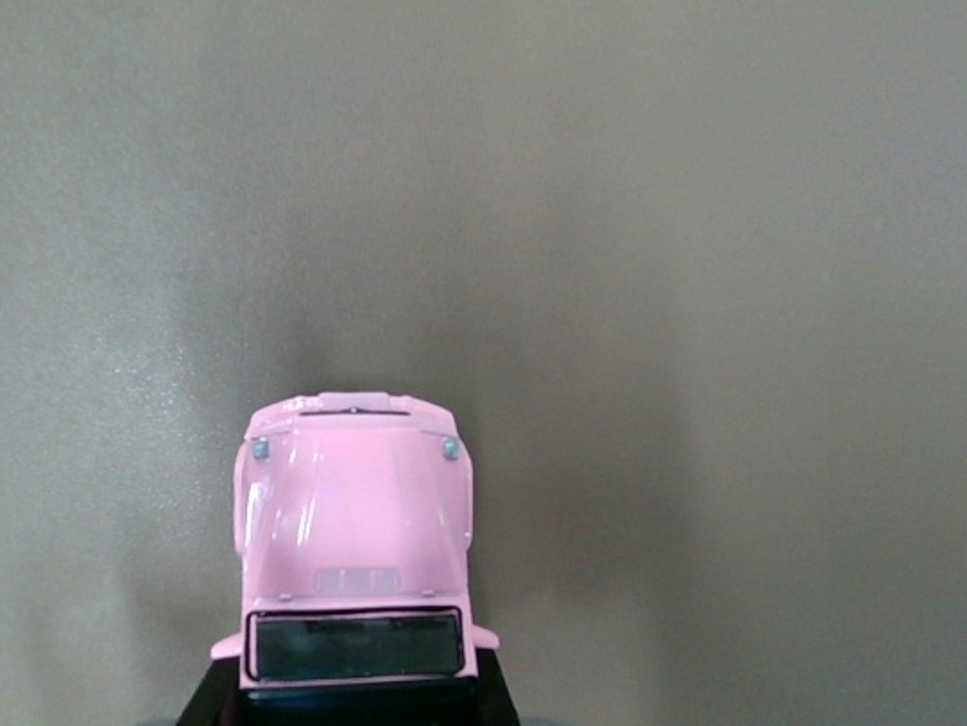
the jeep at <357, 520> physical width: 5.0 cm
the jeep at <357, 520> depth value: 14.2 cm
